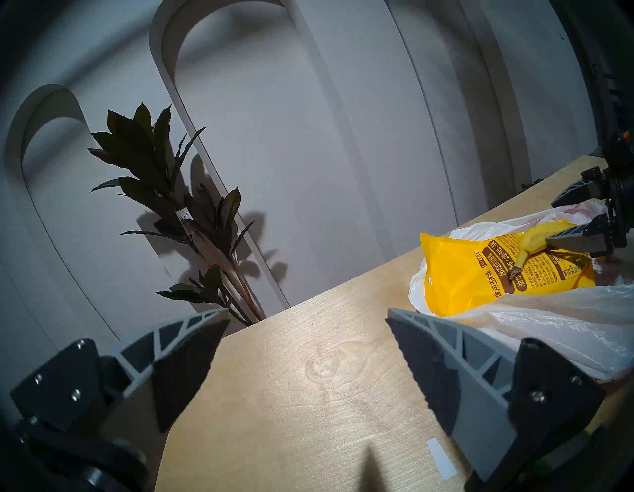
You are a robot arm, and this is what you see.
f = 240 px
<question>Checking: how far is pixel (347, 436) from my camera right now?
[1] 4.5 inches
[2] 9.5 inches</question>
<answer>2</answer>
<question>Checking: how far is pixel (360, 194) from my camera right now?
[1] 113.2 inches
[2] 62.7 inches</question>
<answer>2</answer>
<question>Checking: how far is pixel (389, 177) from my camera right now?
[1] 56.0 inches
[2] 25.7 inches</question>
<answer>1</answer>
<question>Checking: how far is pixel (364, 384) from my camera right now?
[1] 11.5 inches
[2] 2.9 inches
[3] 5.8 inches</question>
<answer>1</answer>
